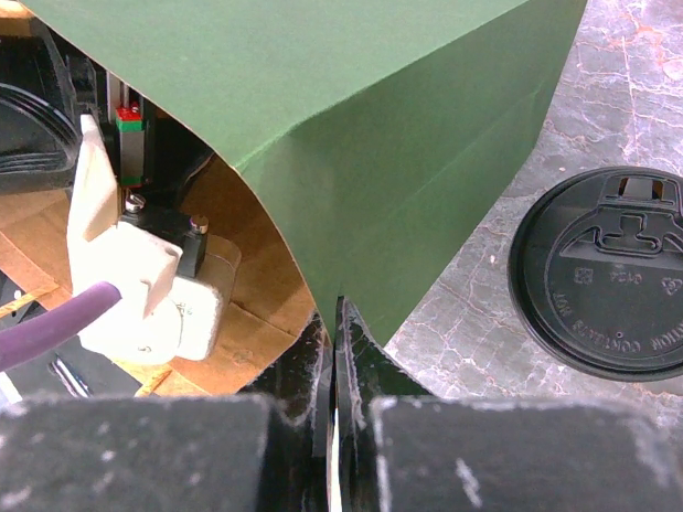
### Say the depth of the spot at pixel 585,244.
About 0.196 metres.

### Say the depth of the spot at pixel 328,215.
About 0.115 metres.

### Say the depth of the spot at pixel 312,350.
About 0.102 metres.

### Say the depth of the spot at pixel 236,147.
About 0.089 metres.

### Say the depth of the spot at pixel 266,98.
About 0.099 metres.

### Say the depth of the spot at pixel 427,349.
About 0.323 metres.

